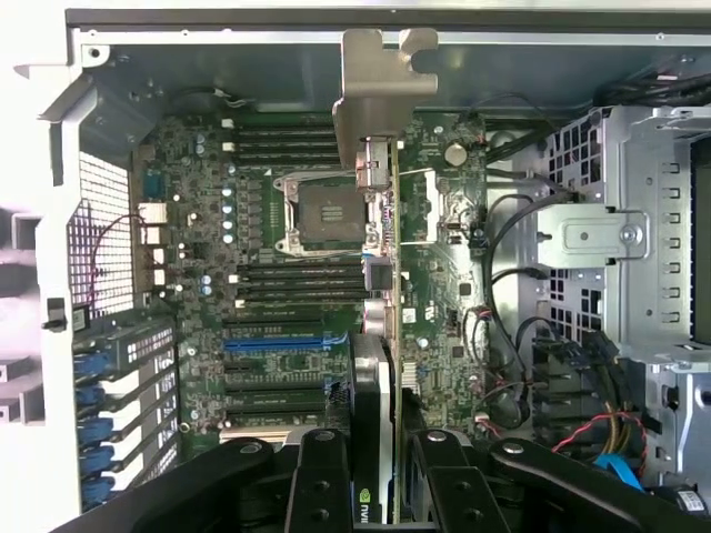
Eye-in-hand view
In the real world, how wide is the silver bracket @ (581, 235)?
4.7 centimeters
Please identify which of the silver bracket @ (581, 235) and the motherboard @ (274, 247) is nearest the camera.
the silver bracket
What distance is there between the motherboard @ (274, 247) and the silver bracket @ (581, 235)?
25.0 centimeters
